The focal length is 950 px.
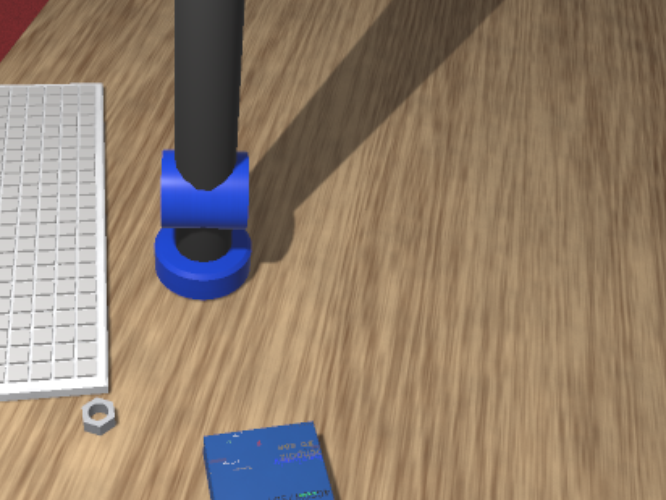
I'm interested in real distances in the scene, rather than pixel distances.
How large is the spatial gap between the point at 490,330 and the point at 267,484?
28.5 cm

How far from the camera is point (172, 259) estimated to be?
0.891 metres

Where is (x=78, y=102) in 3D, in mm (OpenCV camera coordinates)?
(-290, -168, 1072)

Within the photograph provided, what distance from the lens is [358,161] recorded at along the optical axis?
107.5cm

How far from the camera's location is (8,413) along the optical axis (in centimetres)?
79.6

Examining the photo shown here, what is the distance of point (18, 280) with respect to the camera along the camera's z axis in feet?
2.876

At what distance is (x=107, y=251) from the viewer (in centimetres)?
93.6

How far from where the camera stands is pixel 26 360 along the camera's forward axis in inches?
32.09

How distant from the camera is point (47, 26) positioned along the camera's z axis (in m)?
1.195

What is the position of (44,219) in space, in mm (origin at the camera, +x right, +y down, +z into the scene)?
(-285, -30, 934)

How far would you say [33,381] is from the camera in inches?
31.68

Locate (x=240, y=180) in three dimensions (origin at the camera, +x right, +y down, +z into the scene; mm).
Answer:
(-82, -61, 834)

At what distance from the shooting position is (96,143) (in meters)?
1.026
